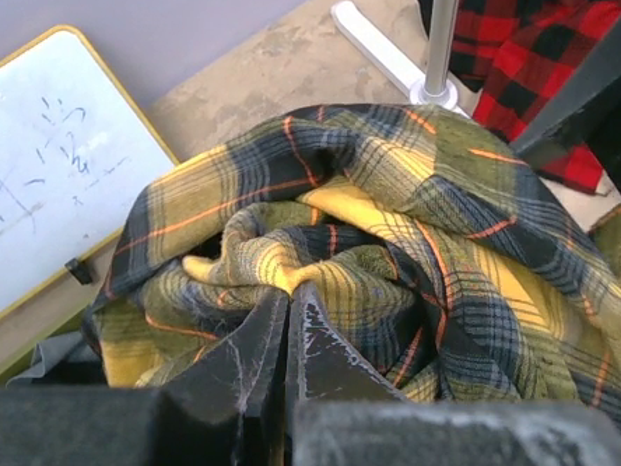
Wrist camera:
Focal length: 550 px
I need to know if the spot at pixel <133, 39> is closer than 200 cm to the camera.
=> Yes.
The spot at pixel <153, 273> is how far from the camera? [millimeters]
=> 186 mm.
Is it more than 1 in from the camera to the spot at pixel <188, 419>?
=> Yes.
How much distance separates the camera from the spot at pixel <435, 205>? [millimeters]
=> 164 mm.
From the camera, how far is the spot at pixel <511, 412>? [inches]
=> 1.3 in.
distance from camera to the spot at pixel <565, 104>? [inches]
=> 9.6 in.
